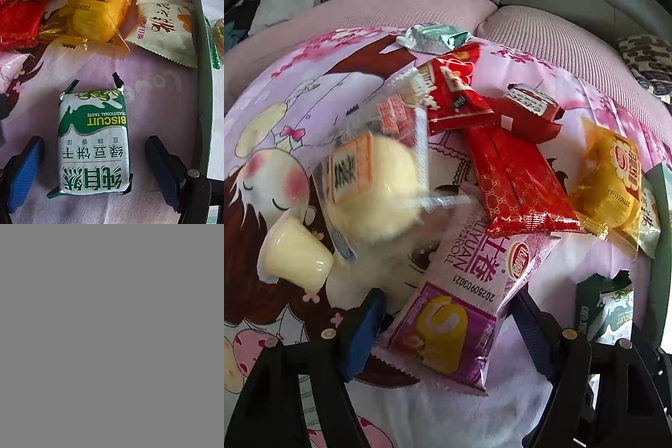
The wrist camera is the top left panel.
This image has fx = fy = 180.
- the green-and-white foil biscuit packet at (94, 141) how wide
[cm] Round it. Reply in plain English.
- Just about 4 centimeters.
- From the camera, how far is the green-and-white foil biscuit packet at (94, 141), in cm? Round it. Reply in plain English.
- It's about 9 centimeters away.
